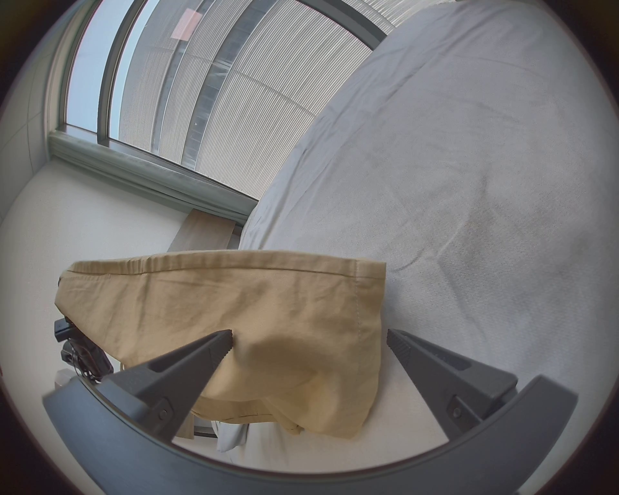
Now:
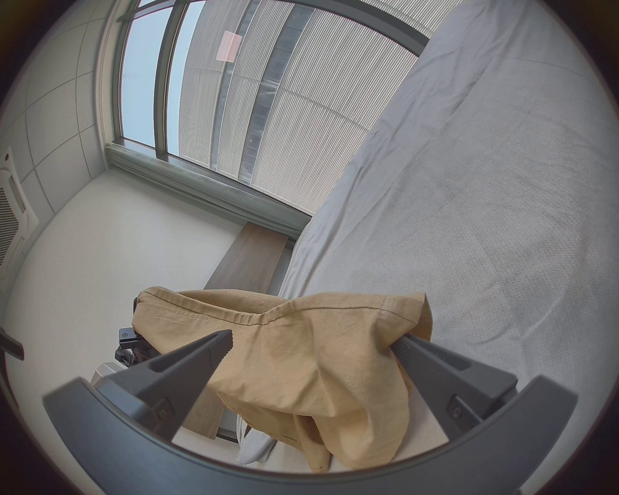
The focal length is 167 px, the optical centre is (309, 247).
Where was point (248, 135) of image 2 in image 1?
[193, 118]
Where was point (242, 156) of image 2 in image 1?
[186, 140]
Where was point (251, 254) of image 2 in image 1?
[198, 242]
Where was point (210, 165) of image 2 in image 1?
[151, 150]
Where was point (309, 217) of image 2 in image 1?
[256, 201]
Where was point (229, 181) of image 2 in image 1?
[172, 166]
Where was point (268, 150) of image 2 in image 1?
[215, 133]
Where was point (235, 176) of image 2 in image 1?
[178, 162]
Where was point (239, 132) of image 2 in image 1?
[185, 114]
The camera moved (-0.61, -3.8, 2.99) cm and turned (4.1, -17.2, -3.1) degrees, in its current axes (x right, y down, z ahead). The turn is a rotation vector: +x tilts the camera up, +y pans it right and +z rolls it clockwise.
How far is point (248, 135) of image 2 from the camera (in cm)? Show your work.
Match in image 1: (193, 118)
Lens distortion: too large to triangulate
Depth by eye ~ 102.9 cm
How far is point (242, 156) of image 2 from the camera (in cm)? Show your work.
Match in image 1: (186, 140)
Lens distortion: too large to triangulate
Depth by eye ~ 115.8 cm
